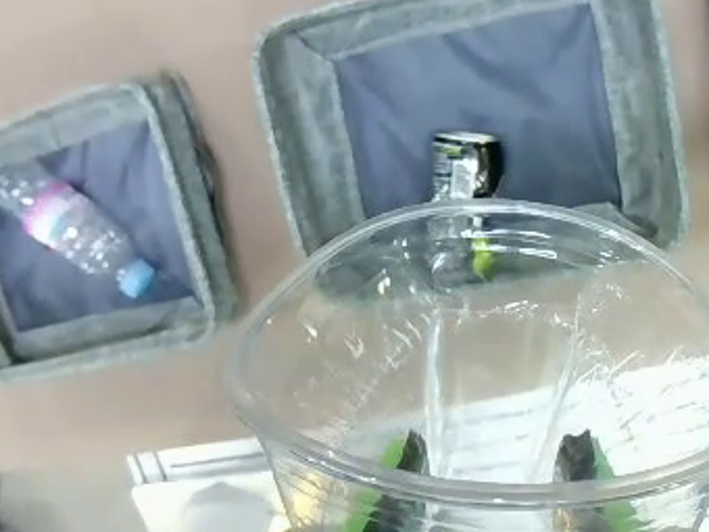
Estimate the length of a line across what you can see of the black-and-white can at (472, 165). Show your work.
Actual size ≈ 5.2 cm
Opposite edges: (434, 165), (501, 165)
Size in the image = 501 − 434 = 67 px
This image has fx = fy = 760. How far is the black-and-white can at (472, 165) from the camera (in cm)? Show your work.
Depth = focal length × actual size ÷ size in the image = 760 × 5.2 ÷ 67 = 59.0 cm
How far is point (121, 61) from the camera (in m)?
0.589
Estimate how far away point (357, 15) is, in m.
0.549
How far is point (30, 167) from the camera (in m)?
0.605
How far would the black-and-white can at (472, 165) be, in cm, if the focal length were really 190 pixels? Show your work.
Depth = focal length × actual size ÷ size in the image = 190 × 5.2 ÷ 67 = 14.7 cm
